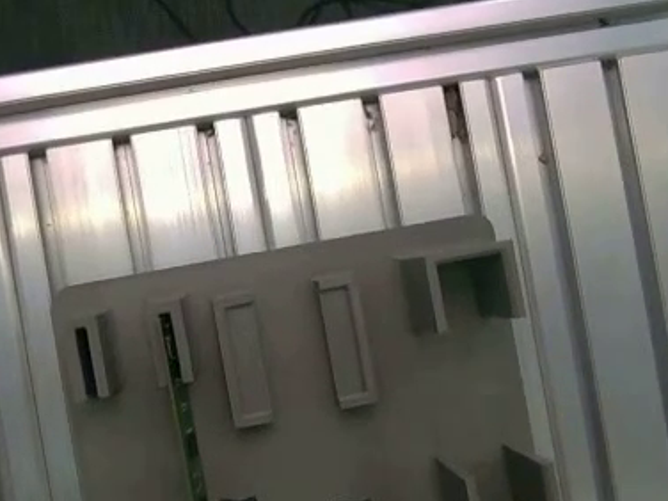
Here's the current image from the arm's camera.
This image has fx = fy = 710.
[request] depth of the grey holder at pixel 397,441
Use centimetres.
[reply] Its depth is about 32.6 centimetres.
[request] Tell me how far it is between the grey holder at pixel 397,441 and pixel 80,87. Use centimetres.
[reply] Somewhere around 21.9 centimetres.
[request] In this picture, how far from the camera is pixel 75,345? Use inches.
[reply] Pixel 75,345 sits about 11.2 inches away.
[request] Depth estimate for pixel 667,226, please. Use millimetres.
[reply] 360 millimetres.
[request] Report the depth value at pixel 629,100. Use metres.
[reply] I'd estimate 0.360 metres.
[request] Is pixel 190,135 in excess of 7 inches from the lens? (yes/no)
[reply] Yes.
